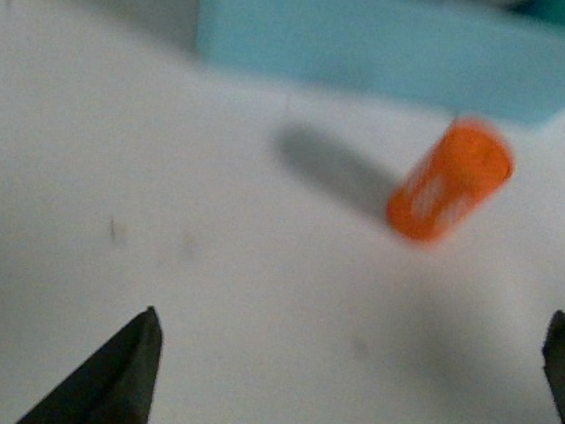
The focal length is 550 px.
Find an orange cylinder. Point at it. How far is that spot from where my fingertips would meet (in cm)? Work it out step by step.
Where the fingertips would meet: at (339, 317), depth ≈ 10.2 cm
Orange cylinder: at (467, 165), depth ≈ 30.5 cm
Ahead = object depth - fingertip depth = 30.5 - 10.2 = 20.3 cm
Right of the fingertips ≈ 8.9 cm
Down from the fingertips ≈ -4.2 cm
Total distance = √(ahead² + right² + down²) = √(20.3² + 8.9² + (-4.2)²) = 22.6 cm
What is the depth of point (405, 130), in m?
0.418
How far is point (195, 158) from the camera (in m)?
0.353
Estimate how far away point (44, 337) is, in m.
0.273
